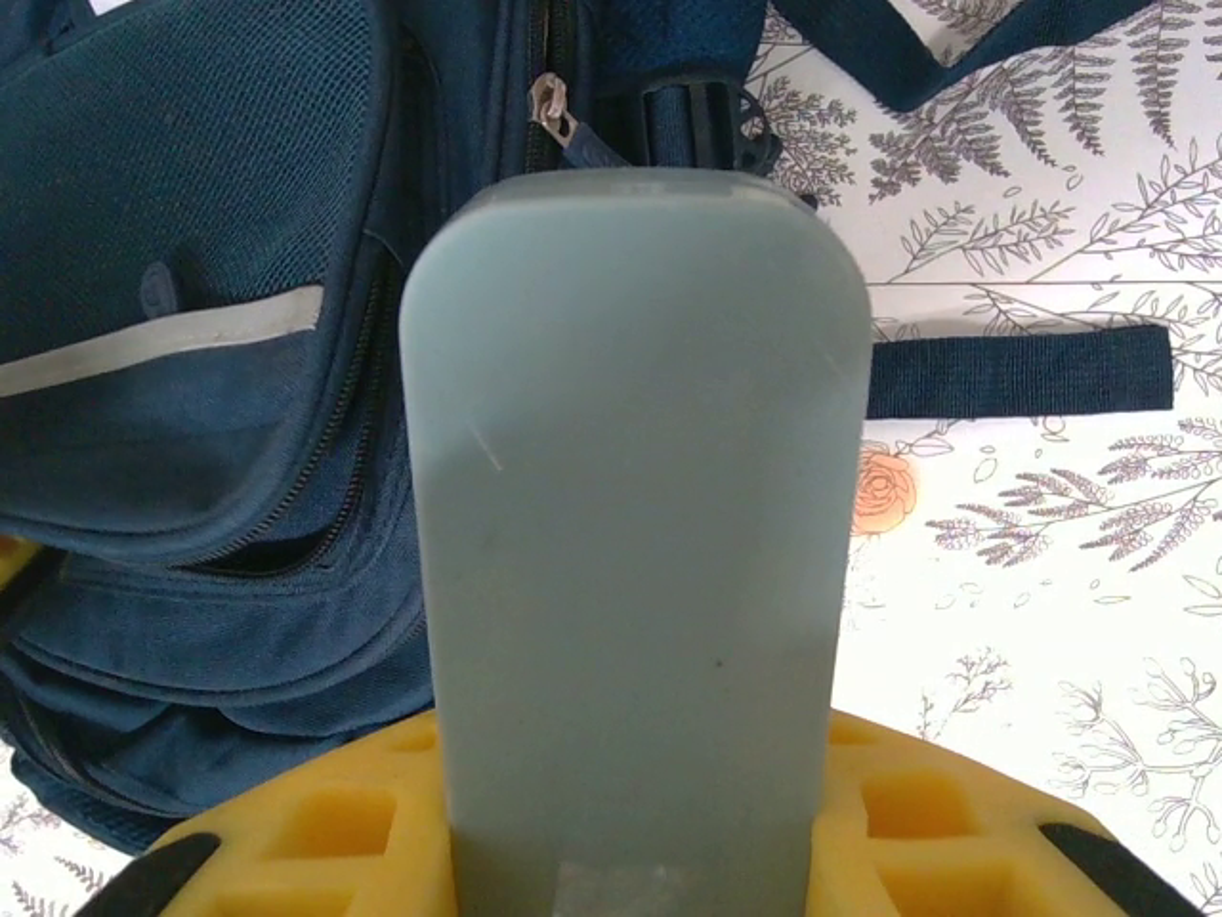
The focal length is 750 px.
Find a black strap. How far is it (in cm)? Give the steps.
Pixel: (1096, 371)
Endpoints: (1017, 338), (1021, 416)
Size in the image = √((1021 − 1017)² + (416 − 338)²) = 78 px
Actual size ≈ 2.4 cm
Distance = focal length × actual size ÷ size in the image = 750 × 2.4 ÷ 78 = 23.1 cm
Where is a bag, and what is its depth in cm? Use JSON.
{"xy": [231, 172], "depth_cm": 17.9}
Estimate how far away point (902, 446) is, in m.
0.23
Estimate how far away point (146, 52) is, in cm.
18.6
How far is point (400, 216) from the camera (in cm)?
17.3
